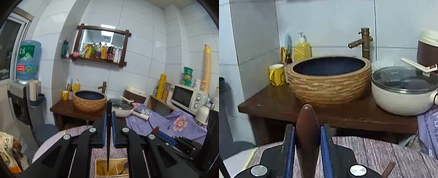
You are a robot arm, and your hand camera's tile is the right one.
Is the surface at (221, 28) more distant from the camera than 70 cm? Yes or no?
Yes
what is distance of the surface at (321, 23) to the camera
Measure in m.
It's 1.145 m away.
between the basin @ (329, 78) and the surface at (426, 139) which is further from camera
Probably the basin @ (329, 78).
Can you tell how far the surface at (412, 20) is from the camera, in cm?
99.8 cm, roughly.
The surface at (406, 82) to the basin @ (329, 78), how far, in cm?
Straight line: 29.4 cm.
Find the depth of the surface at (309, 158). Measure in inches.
Close to 4.8 in.
